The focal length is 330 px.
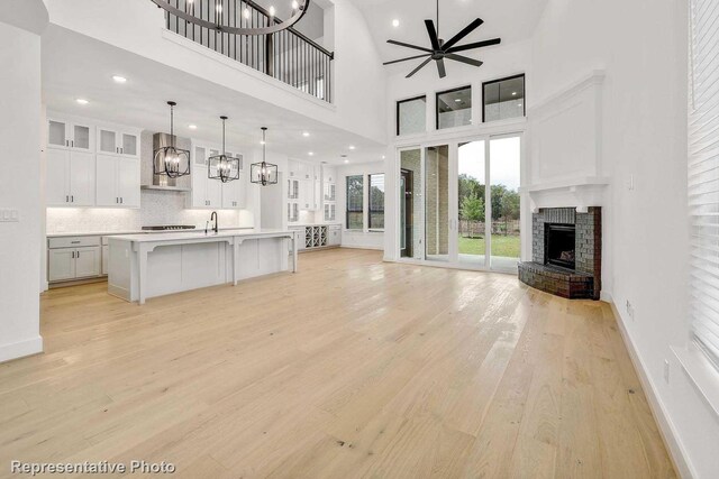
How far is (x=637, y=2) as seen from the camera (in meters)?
2.58

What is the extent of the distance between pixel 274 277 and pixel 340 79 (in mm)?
4064

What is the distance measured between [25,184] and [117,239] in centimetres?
208

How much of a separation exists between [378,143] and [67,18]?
18.6 ft

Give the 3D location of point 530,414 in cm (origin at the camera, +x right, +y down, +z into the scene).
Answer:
(96, 98, 183)

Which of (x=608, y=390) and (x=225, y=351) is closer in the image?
(x=608, y=390)

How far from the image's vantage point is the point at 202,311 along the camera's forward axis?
388cm

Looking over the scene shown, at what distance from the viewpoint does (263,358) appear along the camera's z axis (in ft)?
8.45

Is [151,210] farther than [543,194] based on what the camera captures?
Yes

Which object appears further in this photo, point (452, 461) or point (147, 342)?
point (147, 342)

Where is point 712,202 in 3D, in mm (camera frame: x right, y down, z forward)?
(1328, -139, 1228)

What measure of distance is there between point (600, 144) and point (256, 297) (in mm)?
4970

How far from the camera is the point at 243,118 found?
229 inches

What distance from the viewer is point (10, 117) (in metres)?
2.56

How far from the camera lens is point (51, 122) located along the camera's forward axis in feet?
17.9

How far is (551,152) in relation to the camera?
5020 mm

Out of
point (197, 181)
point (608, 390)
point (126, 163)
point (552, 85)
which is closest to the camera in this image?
point (608, 390)

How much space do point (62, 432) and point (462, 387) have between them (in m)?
2.25

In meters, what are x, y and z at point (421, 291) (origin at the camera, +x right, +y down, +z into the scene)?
(0.93, 0.77, 4.89)

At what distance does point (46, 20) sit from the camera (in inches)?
99.4

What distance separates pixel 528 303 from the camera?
421 centimetres

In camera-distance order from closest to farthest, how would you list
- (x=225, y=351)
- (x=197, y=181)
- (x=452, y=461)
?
(x=452, y=461), (x=225, y=351), (x=197, y=181)

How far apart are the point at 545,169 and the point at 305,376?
485 centimetres
